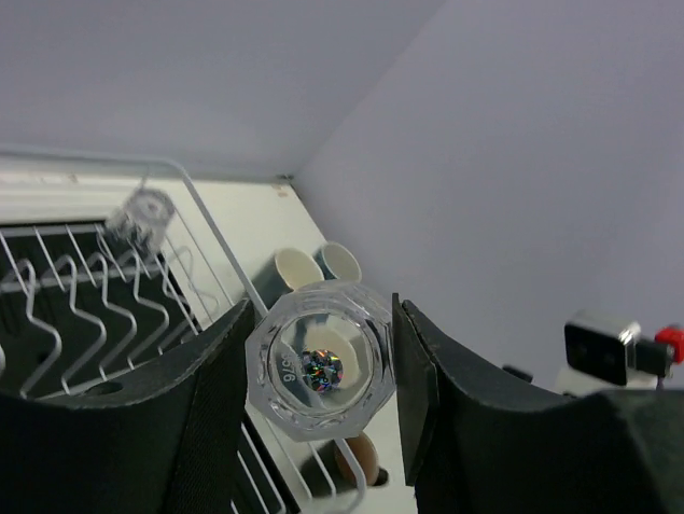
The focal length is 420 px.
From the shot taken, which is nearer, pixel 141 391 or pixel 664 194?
pixel 141 391

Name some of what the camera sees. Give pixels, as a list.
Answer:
- clear glass cup (320, 363)

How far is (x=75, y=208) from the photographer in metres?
0.533

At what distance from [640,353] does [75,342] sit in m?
0.458

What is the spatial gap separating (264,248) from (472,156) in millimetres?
409

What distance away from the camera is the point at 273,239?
77.0 cm

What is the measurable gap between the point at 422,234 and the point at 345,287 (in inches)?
27.50

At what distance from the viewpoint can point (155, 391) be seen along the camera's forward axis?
8.1 cm

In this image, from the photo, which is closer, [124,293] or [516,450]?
[516,450]

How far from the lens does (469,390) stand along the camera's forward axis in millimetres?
71

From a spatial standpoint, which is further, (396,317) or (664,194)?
(664,194)

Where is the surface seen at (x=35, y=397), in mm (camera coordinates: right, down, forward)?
(-248, 113, 338)

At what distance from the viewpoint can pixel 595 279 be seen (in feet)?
2.190

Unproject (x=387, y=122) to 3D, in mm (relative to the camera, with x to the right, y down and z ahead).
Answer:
(91, -271, 847)

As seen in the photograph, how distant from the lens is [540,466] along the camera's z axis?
0.128 feet

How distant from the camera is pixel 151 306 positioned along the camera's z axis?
46.4cm

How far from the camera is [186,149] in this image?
69.5 cm

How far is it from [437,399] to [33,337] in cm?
41.3
